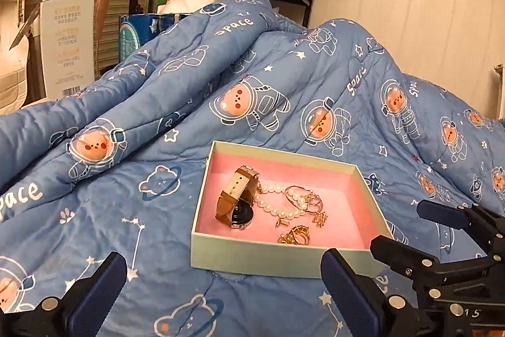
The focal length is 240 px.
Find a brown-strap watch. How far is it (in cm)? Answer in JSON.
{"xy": [243, 184], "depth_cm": 22.9}
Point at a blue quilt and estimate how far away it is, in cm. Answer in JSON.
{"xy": [18, 204], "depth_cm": 17.7}
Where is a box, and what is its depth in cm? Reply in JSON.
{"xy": [219, 247], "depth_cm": 18.8}
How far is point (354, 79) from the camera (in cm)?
35.7
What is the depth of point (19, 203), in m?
0.178
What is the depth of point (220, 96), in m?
0.334
